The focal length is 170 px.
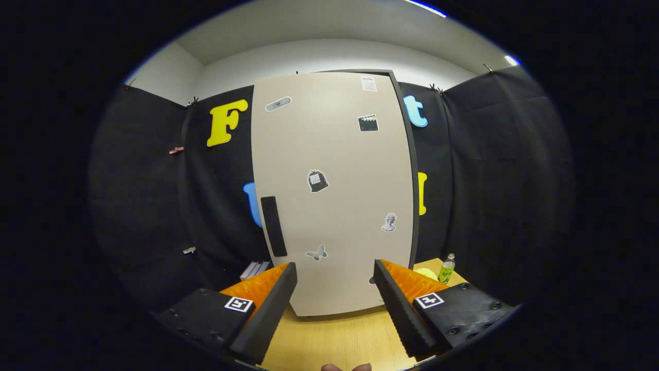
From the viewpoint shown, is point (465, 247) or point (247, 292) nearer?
point (247, 292)

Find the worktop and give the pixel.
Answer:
(334, 340)

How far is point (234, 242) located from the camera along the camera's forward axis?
809 mm

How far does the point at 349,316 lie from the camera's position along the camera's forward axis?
0.49m

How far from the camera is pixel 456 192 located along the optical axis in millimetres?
1021

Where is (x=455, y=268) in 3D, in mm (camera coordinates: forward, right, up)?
(926, 947, -677)

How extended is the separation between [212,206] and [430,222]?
4.663 feet

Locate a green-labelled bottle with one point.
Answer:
(447, 268)

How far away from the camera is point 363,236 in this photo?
1.244 ft

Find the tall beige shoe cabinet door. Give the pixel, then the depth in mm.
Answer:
(334, 190), 357 mm

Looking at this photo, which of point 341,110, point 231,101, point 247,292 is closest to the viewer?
point 247,292

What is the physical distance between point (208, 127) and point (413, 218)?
1.16 metres

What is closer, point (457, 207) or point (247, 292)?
point (247, 292)

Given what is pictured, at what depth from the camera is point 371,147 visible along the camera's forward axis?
360mm

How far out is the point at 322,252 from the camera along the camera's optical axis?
36.7 centimetres

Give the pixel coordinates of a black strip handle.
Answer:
(273, 225)

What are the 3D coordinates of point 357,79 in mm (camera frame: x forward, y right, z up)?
(336, 58, 330)

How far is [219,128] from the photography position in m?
0.76

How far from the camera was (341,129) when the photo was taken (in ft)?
1.13

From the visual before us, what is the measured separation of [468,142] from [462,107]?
0.33 m

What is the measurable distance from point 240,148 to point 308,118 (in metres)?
0.65
